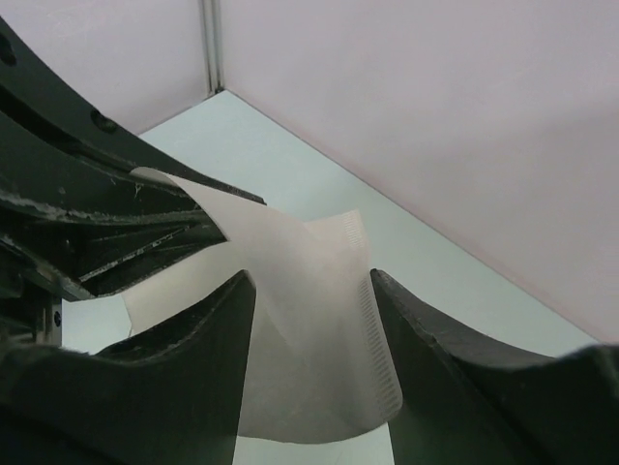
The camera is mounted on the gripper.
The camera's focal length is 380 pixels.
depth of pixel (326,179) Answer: 76.9 cm.
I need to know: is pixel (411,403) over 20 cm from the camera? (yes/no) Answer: No.
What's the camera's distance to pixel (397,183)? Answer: 73.8 cm.
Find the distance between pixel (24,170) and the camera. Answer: 9.4 cm.
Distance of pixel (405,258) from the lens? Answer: 68.2 cm.
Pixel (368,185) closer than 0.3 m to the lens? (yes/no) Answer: No.
